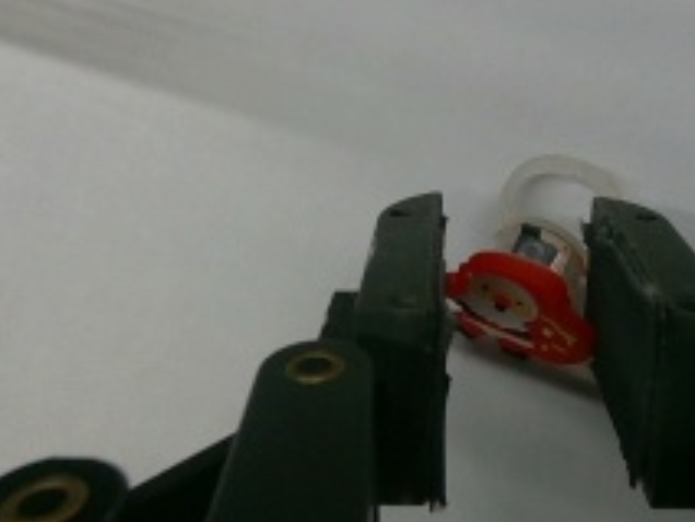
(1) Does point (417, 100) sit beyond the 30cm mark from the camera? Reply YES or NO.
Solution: NO.
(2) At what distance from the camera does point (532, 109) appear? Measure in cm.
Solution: I'd say 12.2cm.
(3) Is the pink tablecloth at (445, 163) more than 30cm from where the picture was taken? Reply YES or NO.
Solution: I can't answer that: there isn't a pink tablecloth in the photo.
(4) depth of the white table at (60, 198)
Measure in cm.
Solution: Approximately 14.4cm.
